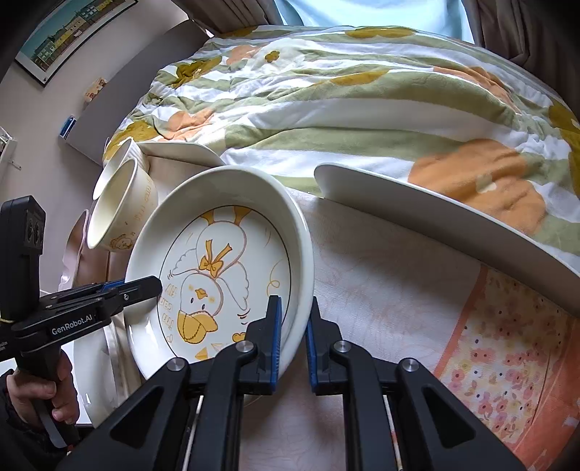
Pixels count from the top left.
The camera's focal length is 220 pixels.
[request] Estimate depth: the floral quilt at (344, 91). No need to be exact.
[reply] ~0.34 meters
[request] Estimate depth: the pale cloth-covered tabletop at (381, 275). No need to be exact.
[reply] ~0.12 meters
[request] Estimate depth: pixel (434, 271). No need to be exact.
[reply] ~0.10 meters
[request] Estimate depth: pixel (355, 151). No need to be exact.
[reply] ~0.37 meters
